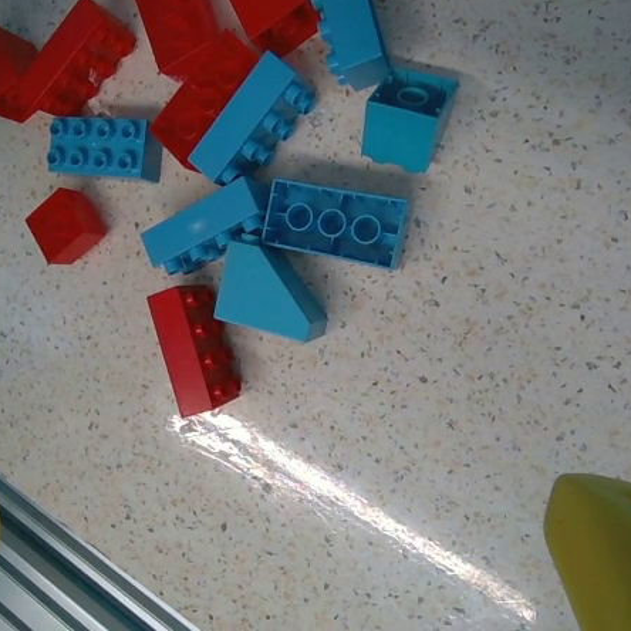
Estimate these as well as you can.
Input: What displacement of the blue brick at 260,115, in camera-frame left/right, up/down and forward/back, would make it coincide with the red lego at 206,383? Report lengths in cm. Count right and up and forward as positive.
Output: -2.6, -12.6, 1.7
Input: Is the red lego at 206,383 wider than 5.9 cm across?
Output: No.
